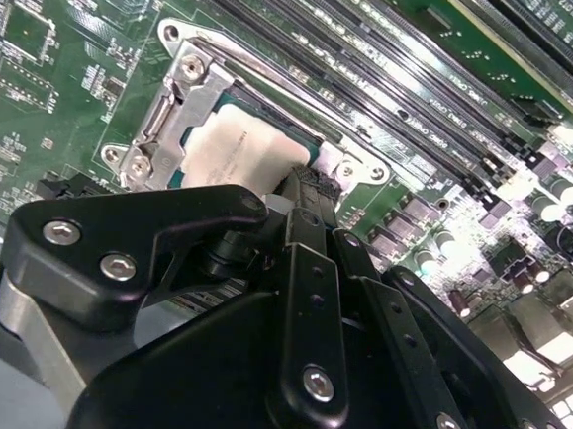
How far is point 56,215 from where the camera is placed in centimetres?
7.1

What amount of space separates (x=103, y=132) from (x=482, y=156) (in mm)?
150

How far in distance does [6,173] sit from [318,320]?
0.161 metres

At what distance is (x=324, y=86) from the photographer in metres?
0.143

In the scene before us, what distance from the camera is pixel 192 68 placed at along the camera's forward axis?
138 millimetres

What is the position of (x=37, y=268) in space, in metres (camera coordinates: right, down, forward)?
(-0.041, 0.009, 0.064)

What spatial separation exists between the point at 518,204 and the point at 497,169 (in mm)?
28

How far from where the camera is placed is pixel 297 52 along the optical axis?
0.453 ft

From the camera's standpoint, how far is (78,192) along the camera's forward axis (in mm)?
163

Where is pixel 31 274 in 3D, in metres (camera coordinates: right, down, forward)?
(-0.043, 0.010, 0.064)

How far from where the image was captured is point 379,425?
2.71 inches

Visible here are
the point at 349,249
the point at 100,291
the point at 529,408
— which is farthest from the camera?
the point at 349,249

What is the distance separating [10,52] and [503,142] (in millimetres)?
187

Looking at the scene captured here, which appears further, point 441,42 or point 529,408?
point 441,42

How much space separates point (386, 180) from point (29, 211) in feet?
0.421

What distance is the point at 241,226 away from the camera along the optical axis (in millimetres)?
104

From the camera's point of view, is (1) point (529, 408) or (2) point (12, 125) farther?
(2) point (12, 125)

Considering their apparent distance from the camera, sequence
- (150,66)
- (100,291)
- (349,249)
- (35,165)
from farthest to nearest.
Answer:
1. (35,165)
2. (150,66)
3. (349,249)
4. (100,291)

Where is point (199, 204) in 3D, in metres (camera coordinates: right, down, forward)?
(-0.022, -0.003, 0.098)

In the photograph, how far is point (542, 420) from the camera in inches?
3.29

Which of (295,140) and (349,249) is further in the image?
(295,140)

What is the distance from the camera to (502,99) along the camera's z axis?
0.462 ft

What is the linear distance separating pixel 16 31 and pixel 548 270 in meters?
0.240
